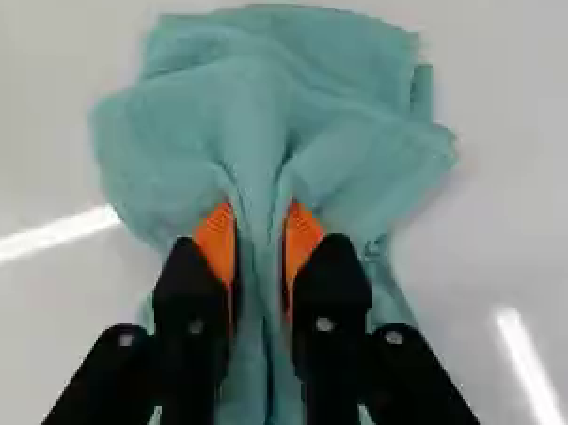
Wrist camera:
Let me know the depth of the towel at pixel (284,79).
around 183 mm
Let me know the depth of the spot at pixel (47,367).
around 204 mm
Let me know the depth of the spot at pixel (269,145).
around 171 mm
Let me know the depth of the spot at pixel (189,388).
around 115 mm
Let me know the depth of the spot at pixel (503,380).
around 213 mm
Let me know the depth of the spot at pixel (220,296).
around 130 mm
